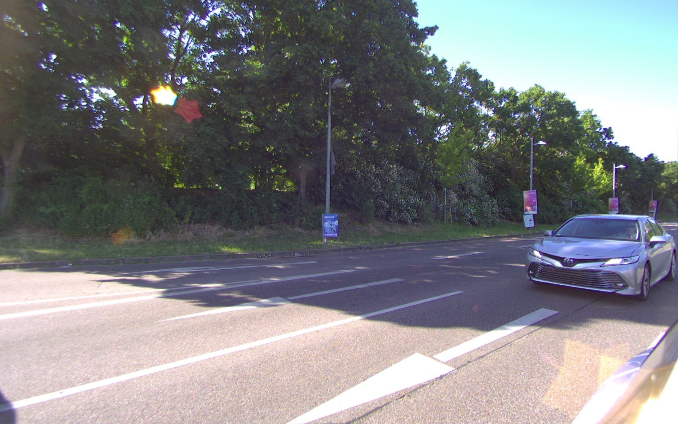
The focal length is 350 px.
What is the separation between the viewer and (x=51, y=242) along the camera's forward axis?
1062 centimetres

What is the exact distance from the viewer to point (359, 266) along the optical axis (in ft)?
30.4

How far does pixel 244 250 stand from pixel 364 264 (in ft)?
13.3

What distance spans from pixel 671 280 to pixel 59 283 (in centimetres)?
1272

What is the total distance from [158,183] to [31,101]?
659 centimetres

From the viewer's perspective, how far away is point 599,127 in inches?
1890

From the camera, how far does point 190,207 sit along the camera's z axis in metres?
13.9

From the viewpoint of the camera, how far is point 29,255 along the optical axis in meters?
9.08

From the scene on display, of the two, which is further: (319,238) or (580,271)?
(319,238)

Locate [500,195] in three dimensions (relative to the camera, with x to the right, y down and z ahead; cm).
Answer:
(1386, -98, 2930)

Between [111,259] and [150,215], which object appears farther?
[150,215]

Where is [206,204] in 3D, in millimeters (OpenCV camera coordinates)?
(-5445, -155, 14957)

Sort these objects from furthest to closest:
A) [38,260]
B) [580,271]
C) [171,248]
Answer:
[171,248] > [38,260] > [580,271]

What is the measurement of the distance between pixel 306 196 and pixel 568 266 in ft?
46.3

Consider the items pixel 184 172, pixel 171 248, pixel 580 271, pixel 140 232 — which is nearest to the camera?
pixel 580 271

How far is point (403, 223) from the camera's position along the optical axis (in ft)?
67.0

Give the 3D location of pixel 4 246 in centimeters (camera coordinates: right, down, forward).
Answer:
(-938, 105, 996)

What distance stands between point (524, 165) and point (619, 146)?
28.1m

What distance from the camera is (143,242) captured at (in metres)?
11.7

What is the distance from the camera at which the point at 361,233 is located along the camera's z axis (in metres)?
16.6

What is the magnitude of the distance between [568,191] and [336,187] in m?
29.7

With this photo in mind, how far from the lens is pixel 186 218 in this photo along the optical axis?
1356cm

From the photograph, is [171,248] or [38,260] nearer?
[38,260]
